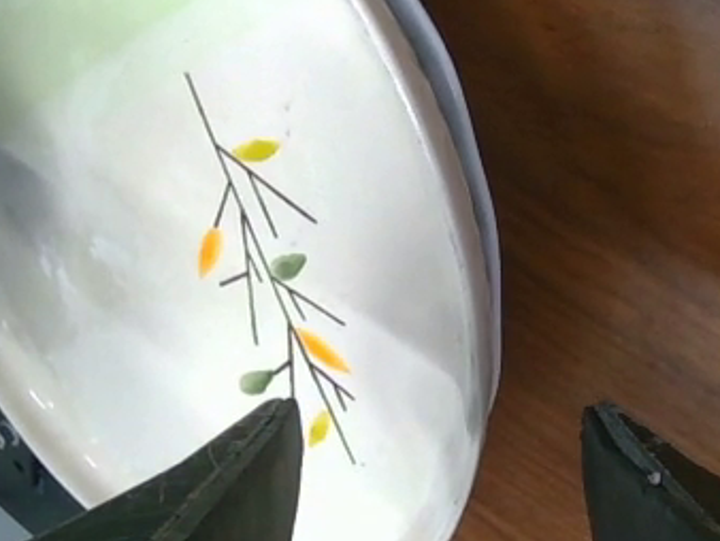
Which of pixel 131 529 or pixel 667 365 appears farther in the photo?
pixel 667 365

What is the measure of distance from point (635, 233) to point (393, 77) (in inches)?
2.95

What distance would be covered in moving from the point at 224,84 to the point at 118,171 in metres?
0.048

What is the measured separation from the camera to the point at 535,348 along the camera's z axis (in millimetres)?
213

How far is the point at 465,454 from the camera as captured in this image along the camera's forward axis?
16.3 cm

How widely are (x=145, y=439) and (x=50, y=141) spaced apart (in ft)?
0.291

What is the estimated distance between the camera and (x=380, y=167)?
6.10 inches

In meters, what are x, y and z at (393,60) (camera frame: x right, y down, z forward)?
(0.006, -0.034, 0.139)

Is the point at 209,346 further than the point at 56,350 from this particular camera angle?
No

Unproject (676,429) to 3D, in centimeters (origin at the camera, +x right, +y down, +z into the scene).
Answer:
(7.7, 3.9, 19.6)

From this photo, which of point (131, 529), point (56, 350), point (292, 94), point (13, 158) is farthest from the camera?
point (56, 350)

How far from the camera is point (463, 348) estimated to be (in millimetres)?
155

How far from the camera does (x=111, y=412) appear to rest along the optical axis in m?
0.258

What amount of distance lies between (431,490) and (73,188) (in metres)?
0.121

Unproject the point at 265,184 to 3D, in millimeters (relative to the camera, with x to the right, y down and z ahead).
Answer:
(-19, -18, 178)

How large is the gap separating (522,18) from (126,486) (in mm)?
185

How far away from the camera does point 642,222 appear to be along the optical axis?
182 millimetres

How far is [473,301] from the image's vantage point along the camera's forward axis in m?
0.148

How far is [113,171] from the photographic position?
0.210 meters

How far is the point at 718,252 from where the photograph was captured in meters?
0.174

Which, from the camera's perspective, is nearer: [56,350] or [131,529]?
[131,529]

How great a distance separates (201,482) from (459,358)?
0.067 m

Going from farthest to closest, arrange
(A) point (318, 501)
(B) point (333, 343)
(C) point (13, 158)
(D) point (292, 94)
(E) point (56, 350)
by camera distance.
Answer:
(E) point (56, 350) > (C) point (13, 158) > (A) point (318, 501) > (B) point (333, 343) > (D) point (292, 94)
